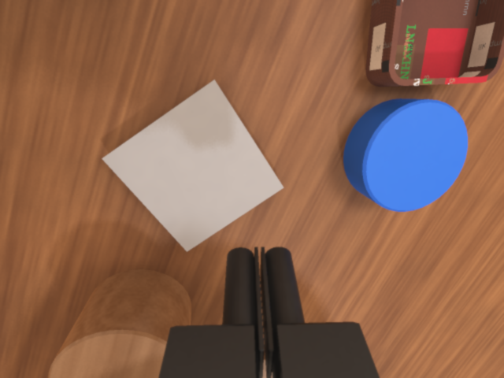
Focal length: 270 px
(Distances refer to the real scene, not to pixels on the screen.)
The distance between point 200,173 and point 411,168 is 101 mm.
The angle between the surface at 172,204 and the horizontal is 0 deg.
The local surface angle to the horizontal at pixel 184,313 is 90 deg.
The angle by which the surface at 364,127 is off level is 90 deg.
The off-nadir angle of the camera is 21 deg.
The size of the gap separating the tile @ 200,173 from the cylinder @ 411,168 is 36 mm.
